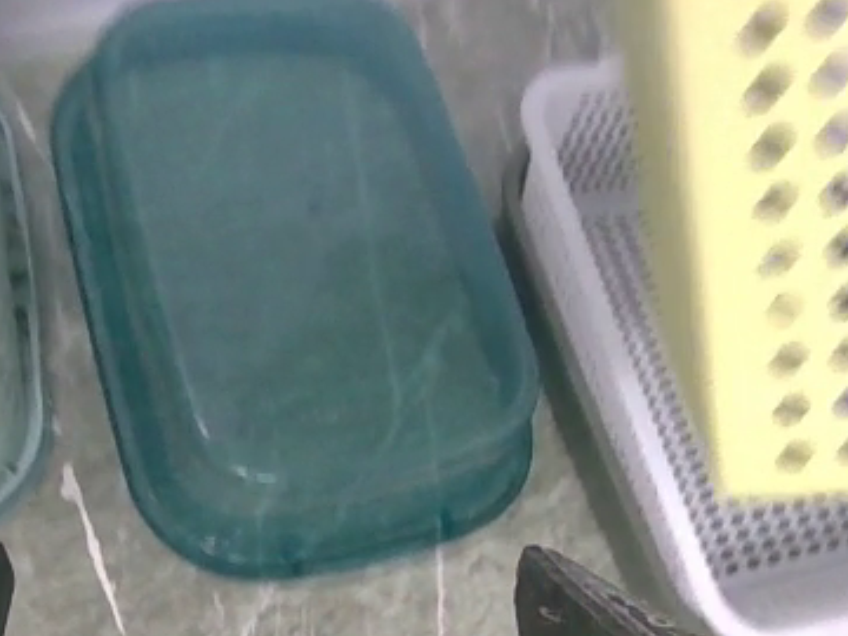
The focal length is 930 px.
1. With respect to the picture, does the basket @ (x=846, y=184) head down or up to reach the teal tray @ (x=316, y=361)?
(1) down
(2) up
1
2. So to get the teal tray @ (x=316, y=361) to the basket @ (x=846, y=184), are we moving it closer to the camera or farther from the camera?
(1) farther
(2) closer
2
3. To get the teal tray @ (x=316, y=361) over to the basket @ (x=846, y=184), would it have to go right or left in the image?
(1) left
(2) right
2
